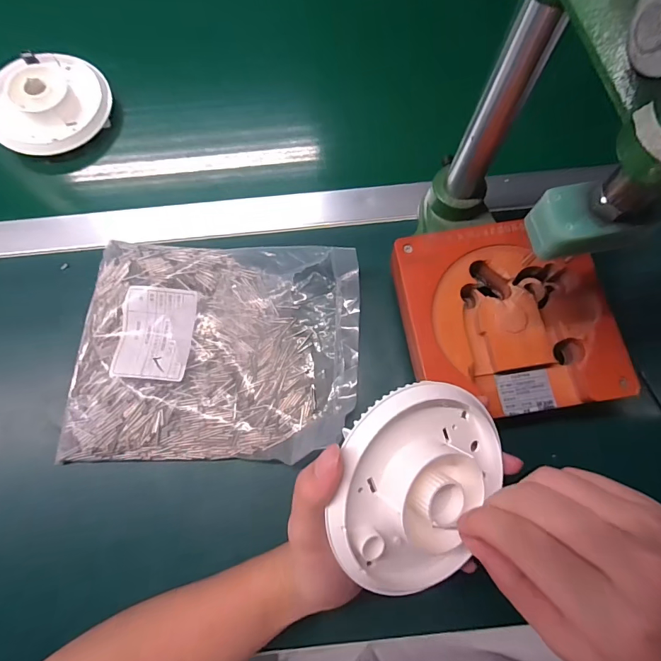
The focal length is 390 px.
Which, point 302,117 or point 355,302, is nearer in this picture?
point 355,302

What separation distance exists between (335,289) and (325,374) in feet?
0.252

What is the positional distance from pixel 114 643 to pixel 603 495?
0.986ft

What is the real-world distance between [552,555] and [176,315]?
0.306 m

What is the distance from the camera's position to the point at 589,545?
171 millimetres

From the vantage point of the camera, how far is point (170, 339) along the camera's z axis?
33.6 cm

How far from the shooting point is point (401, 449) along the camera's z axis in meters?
0.233

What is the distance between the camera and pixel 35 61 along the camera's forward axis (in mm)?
428

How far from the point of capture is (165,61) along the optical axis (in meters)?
0.485

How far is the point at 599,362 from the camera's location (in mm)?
285

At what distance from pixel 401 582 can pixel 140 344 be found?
0.265 meters

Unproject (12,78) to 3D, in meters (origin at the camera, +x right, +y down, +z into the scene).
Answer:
(-0.334, -0.264, 0.412)

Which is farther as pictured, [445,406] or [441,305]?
[441,305]

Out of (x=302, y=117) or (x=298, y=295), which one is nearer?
(x=298, y=295)

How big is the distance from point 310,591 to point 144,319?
24.5cm

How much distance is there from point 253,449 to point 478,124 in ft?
0.977

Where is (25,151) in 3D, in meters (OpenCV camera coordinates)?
(-0.319, -0.187, 0.410)

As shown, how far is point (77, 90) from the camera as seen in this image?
1.411 feet

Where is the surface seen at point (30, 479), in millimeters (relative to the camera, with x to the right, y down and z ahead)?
(-412, 204, 538)

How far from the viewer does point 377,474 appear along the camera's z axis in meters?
0.228

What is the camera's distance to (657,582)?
6.07 inches

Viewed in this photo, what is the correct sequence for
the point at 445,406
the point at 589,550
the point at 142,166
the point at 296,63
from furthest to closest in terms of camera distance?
the point at 296,63 > the point at 142,166 > the point at 445,406 > the point at 589,550

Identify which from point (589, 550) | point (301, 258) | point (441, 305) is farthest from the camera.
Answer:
point (301, 258)
